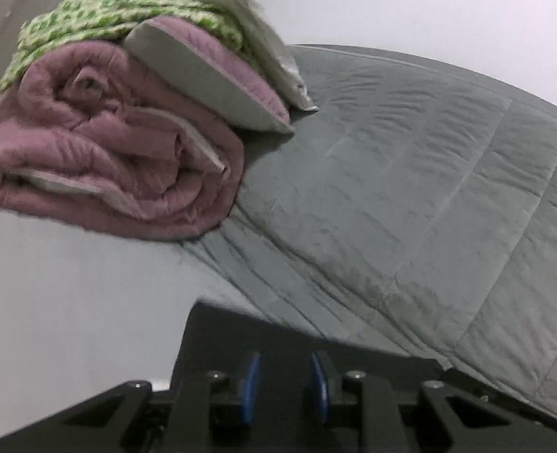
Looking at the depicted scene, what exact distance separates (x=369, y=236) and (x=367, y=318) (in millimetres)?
137

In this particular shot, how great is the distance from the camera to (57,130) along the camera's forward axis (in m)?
0.476

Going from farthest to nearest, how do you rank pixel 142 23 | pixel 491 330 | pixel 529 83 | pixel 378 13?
pixel 378 13 > pixel 529 83 > pixel 142 23 > pixel 491 330

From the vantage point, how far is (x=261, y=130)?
77.3cm

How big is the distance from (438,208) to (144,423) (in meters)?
0.578

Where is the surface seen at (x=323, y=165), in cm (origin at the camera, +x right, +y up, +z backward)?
(8.9, 12.4, -71.3)

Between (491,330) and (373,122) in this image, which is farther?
(373,122)

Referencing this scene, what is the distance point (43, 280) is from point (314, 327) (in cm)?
38.6

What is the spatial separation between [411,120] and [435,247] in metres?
0.296

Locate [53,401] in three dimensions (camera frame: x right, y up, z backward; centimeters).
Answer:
(-16.2, -11.8, -19.6)

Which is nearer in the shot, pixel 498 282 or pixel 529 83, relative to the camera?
pixel 498 282

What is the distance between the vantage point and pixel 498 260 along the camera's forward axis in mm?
472

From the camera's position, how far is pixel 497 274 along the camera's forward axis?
1.513 feet

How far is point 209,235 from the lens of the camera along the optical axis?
0.750 m

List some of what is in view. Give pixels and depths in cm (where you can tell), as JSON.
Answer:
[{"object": "green patterned cloth", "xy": [107, 18], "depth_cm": 50.6}, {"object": "rolled mauve quilt", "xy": [111, 167], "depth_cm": 54.9}, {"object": "grey quilted cover", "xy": [457, 205], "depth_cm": 54.9}, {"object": "white bed sheet", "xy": [25, 301], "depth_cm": 27.9}, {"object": "black garment", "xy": [231, 335]}]

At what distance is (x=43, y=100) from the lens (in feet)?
1.482

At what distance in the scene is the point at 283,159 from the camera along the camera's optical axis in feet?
2.489

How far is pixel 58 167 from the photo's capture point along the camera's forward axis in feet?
1.572
